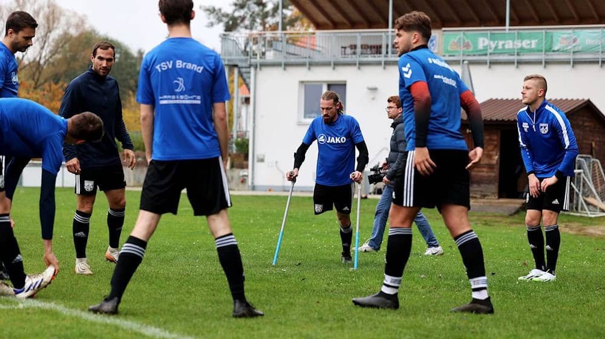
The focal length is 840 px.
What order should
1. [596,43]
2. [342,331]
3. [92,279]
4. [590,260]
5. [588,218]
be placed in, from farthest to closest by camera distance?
1. [596,43]
2. [588,218]
3. [590,260]
4. [92,279]
5. [342,331]

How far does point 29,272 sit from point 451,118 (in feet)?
15.1

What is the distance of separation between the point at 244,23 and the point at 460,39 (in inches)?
1350

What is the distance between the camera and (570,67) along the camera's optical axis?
31.8m

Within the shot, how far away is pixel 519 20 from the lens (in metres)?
40.7

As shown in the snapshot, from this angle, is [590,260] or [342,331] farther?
[590,260]

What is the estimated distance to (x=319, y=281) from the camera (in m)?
8.42

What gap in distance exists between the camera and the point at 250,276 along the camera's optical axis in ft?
28.3

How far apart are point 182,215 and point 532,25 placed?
2632 cm

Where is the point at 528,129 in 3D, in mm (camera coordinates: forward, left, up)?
(9016, -2419, 431)

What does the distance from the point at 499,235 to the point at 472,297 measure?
29.9 feet

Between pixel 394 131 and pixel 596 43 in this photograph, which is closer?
pixel 394 131

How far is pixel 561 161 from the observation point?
8.88 meters

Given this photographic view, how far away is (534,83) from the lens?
29.3 feet

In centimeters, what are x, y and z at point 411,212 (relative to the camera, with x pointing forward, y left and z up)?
(670, -87, -34)

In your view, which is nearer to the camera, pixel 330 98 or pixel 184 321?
pixel 184 321

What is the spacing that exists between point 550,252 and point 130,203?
1685 centimetres

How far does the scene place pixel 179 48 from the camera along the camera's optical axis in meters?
6.12

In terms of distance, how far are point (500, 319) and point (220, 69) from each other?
2840 mm

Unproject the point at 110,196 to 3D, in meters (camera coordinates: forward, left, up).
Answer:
(9.05, 2.06, -0.29)

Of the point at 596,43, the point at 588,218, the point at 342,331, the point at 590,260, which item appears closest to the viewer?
the point at 342,331

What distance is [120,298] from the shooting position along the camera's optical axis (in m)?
6.07

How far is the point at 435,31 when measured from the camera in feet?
109
